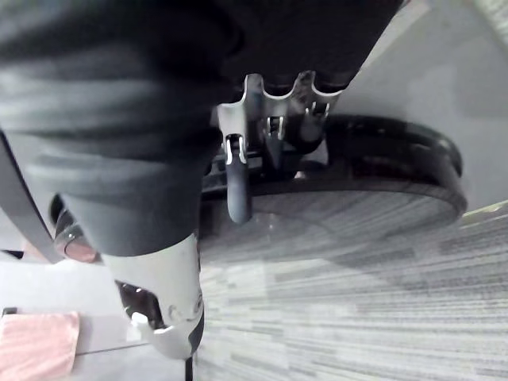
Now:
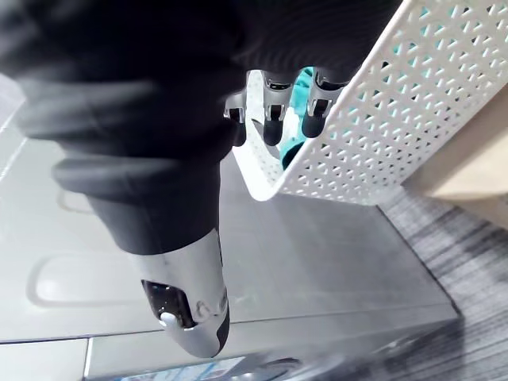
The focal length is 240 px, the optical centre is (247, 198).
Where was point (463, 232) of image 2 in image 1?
out of view
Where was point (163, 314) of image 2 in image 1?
on the gripper
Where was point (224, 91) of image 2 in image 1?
on the gripper
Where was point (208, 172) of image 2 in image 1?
on the gripper
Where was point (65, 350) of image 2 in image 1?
out of view
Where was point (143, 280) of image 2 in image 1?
on the gripper
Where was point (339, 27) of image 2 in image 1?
on the gripper
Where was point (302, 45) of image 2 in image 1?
on the gripper
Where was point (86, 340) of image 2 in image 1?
out of view
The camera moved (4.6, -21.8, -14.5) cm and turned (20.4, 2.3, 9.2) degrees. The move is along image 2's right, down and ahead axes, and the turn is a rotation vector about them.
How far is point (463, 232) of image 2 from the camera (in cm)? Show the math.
Match in image 1: out of view, so can't triangulate
Estimated depth ≈ 51.2 cm
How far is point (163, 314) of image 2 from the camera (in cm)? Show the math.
Match in image 1: it moves with the camera, so can't triangulate
Estimated depth ≈ 6.9 cm
